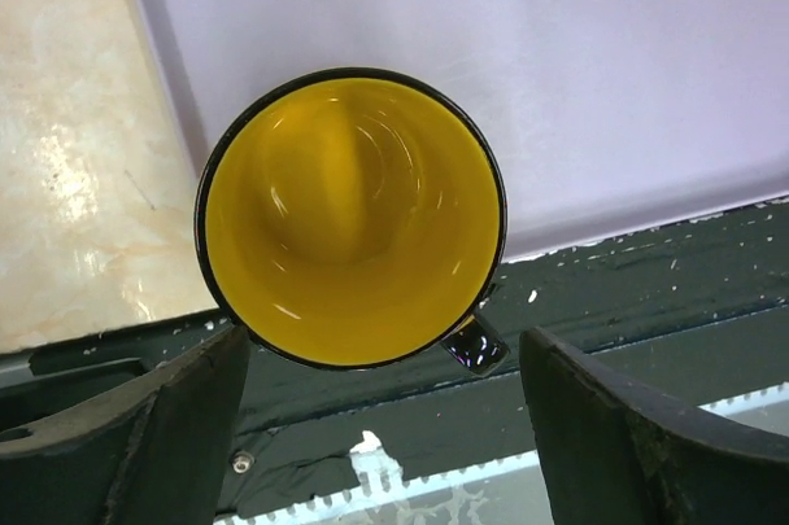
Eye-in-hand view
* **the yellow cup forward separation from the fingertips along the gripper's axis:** 69 mm
